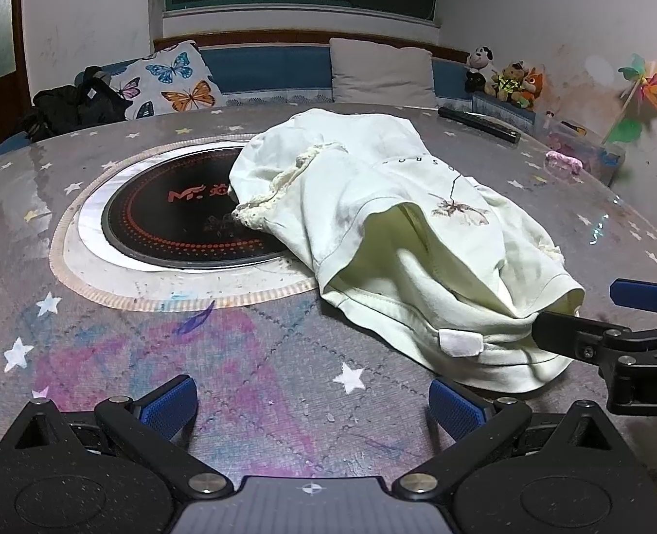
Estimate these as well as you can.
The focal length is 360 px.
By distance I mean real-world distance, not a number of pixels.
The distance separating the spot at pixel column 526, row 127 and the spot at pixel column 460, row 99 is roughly fifty-seven centimetres.
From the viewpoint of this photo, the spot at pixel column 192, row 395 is thirteen centimetres away.
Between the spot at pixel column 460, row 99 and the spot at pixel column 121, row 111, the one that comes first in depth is the spot at pixel column 121, row 111.
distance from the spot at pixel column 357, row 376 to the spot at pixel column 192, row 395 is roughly eight centimetres
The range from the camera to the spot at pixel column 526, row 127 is one hundred fifty-seven centimetres.
